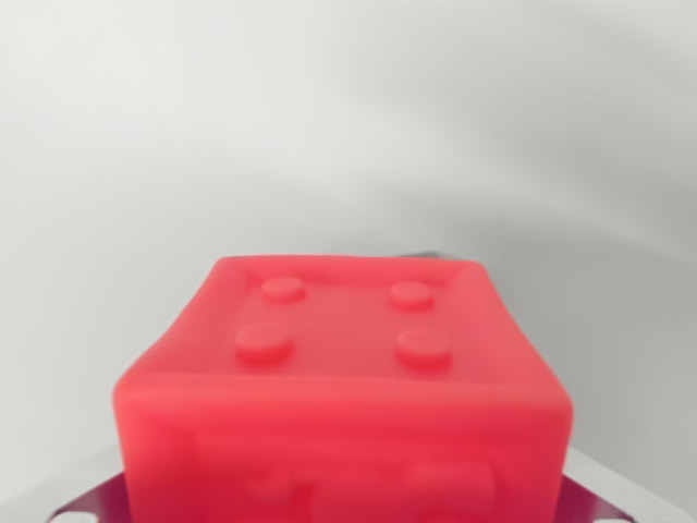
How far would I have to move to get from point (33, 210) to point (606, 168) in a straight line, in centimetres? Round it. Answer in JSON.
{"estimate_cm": 23}
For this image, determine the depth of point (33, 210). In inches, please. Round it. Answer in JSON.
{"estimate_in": 9}
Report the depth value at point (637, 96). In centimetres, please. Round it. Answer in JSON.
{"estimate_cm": 21}
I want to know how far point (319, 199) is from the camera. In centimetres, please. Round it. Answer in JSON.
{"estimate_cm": 22}
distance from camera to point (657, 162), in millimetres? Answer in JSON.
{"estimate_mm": 220}
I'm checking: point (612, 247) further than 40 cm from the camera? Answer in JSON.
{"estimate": false}
